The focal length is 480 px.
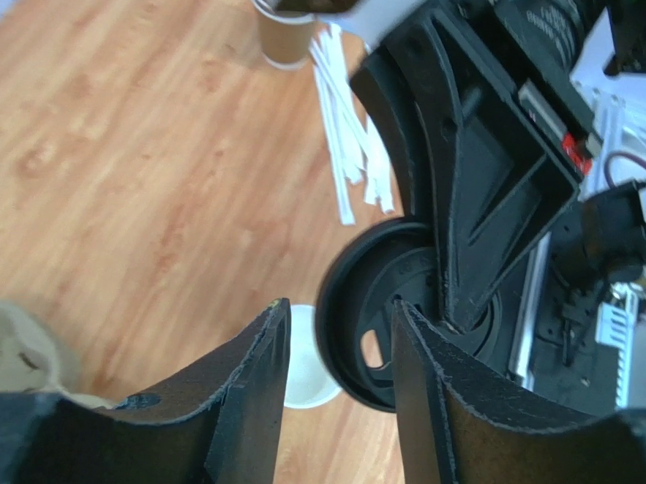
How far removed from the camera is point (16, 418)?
0.033 m

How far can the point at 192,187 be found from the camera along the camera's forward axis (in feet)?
1.837

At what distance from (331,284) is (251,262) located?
343mm

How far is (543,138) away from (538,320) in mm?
398

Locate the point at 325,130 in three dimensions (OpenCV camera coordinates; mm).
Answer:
(3, -143, 614)

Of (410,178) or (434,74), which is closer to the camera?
(434,74)

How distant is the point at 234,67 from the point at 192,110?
0.293ft

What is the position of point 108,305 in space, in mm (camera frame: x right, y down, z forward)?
(-220, 65, 495)

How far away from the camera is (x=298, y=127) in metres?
0.611

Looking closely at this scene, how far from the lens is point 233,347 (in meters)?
0.104

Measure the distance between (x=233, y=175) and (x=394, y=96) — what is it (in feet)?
1.285

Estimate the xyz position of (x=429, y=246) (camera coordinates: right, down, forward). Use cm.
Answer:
(4.5, 0.2, 19.9)

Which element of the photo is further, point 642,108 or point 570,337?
point 642,108

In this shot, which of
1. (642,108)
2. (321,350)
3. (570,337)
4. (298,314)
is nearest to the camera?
(321,350)

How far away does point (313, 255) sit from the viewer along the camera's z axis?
21.36 inches

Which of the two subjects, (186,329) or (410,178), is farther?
(186,329)

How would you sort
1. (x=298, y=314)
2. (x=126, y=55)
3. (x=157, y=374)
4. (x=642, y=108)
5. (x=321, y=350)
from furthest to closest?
(x=642, y=108) > (x=126, y=55) > (x=157, y=374) > (x=298, y=314) > (x=321, y=350)

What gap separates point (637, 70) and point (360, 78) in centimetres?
14.1

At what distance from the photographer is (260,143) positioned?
595mm

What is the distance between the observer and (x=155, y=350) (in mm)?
482

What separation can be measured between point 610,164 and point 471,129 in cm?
56.2

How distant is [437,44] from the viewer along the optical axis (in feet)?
0.568

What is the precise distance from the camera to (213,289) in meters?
0.514
